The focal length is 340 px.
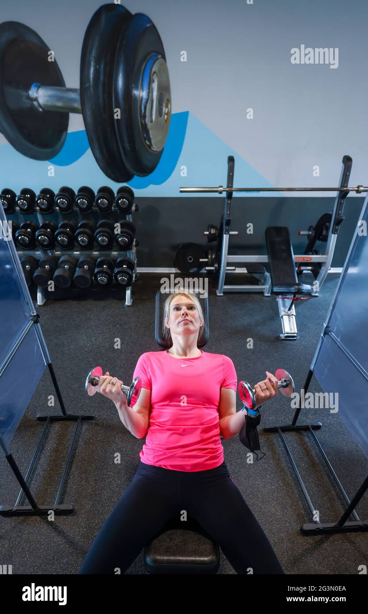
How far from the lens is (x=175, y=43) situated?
277cm

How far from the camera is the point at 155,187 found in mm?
3338

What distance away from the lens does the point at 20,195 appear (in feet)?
9.91

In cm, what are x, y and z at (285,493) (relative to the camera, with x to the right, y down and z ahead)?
(55, 101, 182)

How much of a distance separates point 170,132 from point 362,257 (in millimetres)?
2415

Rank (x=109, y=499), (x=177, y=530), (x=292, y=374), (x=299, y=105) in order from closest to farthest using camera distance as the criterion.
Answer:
1. (x=177, y=530)
2. (x=109, y=499)
3. (x=292, y=374)
4. (x=299, y=105)

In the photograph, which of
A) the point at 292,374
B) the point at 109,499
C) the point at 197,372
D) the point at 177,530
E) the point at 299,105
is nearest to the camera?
the point at 177,530

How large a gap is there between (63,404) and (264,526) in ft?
4.50

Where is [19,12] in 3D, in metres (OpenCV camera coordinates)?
(-1.32, -2.35, 2.68)

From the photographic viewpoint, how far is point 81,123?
3008 millimetres

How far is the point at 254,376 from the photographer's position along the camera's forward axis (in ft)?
8.31

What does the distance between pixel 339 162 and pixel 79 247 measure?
2663 mm

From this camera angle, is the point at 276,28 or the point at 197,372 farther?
the point at 276,28

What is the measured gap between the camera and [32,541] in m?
1.61

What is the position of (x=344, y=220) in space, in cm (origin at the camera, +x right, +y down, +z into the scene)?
(167, -90, 349)

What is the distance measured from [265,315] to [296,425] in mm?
1257

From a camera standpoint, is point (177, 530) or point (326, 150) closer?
point (177, 530)

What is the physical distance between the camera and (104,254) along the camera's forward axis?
336 centimetres

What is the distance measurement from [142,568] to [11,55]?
3.72m

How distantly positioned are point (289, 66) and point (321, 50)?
278 millimetres

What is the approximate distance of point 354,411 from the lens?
1436mm

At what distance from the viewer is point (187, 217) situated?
11.4 feet

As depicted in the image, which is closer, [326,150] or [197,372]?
[197,372]
